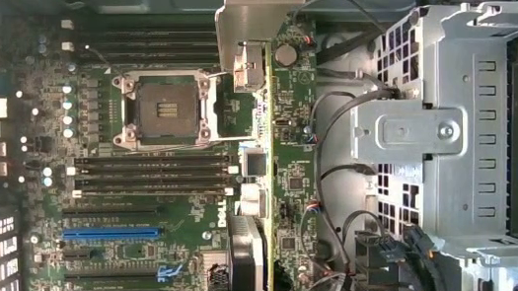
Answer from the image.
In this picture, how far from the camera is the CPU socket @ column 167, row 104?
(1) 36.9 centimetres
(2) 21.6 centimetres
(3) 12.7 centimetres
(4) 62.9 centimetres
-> 1
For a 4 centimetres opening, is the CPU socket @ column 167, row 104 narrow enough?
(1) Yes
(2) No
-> 2
